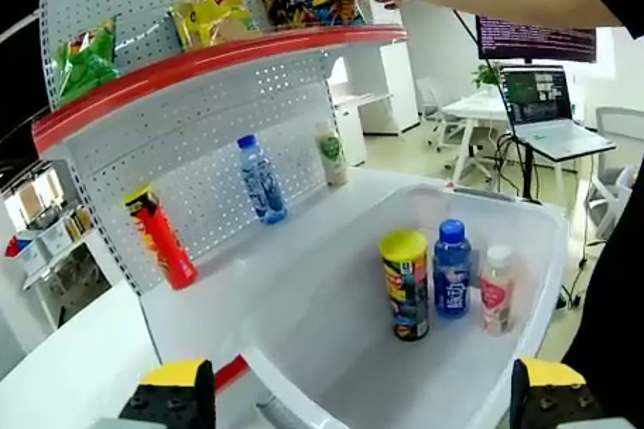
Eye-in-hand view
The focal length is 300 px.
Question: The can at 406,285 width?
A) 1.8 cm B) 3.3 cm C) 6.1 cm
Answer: C

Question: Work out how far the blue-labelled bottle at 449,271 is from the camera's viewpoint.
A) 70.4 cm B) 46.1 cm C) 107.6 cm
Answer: B

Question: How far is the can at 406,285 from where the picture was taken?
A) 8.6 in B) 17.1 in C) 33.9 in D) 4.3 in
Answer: B

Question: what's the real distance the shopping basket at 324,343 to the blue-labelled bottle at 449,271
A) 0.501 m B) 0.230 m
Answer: B

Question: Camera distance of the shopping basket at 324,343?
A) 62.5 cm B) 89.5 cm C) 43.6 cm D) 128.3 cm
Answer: C

